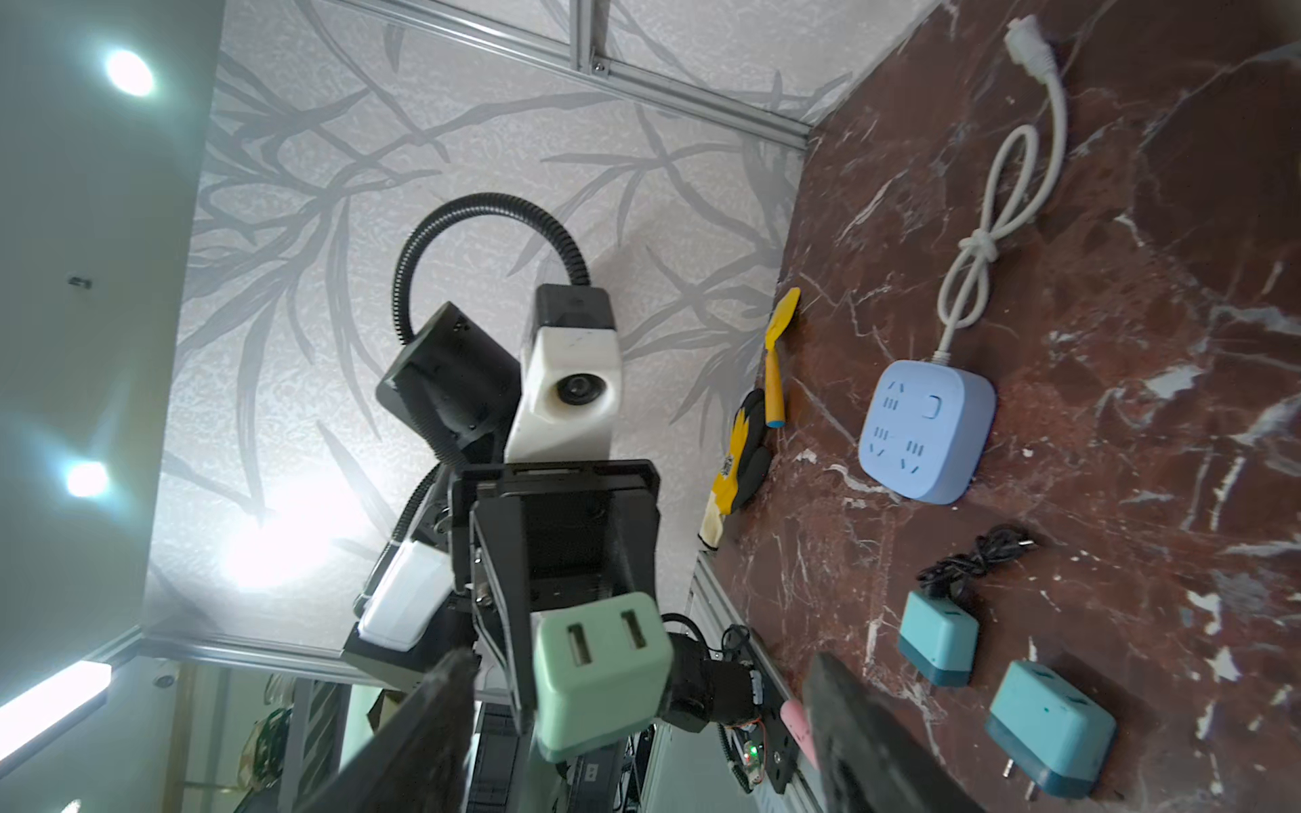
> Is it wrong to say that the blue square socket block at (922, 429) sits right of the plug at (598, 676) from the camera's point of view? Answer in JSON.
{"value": "no"}
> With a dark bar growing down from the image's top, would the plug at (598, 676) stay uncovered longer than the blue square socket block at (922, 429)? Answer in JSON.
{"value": "yes"}
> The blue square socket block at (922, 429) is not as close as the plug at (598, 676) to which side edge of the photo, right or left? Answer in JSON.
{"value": "left"}
